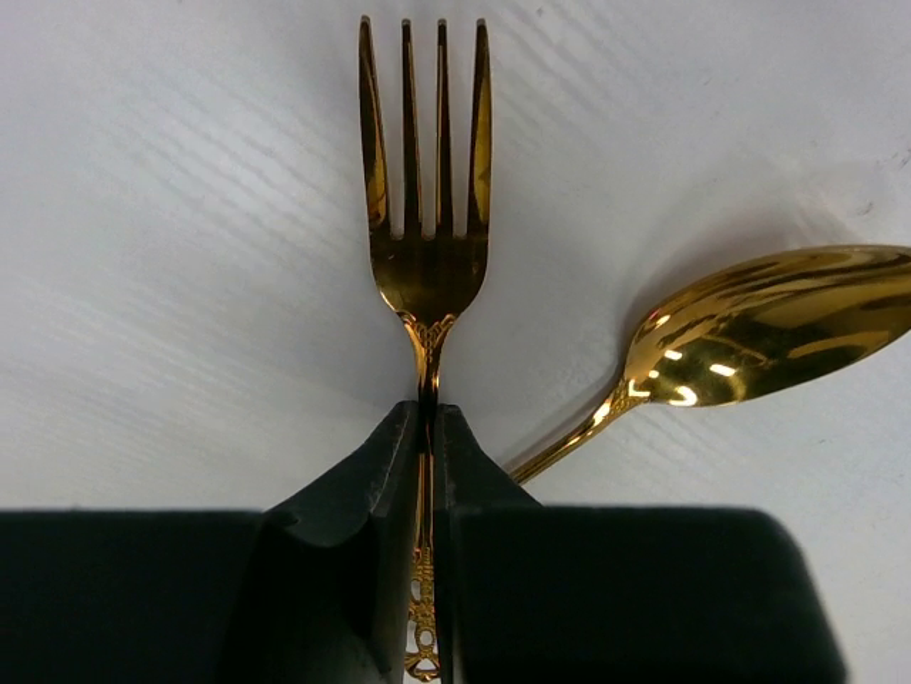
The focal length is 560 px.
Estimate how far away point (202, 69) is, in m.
0.11
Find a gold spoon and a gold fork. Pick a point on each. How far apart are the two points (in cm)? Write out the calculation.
Gold spoon: at (776, 321), depth ≈ 11.4 cm
Gold fork: at (429, 277), depth ≈ 12.4 cm
Gap across the image ≈ 7.3 cm
Depth gap = 12.4 - 11.4 = 1.0 cm
Straight-line distance = √(gap across the image² + depth gap²) = √(7.3² + 1.0²) = 7.4 cm
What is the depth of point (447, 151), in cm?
11.3
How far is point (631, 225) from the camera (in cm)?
12.6
